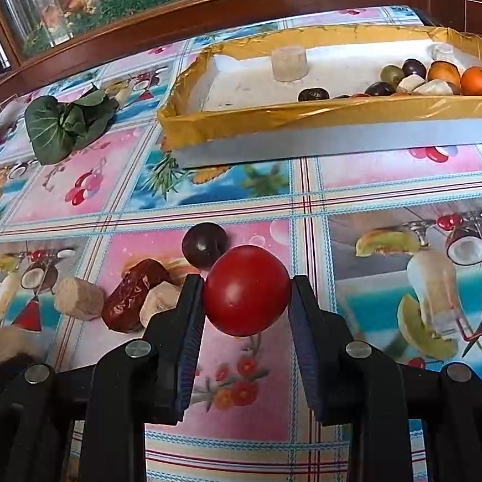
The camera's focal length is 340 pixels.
The real-world width of the red tomato @ <247, 291> is close to 3.2 cm.
Of the orange @ <477, 82> and the red tomato @ <247, 291>, the one nearer the lens is the red tomato.
The depth of the dark fruit @ <203, 244> is 18.3 cm.
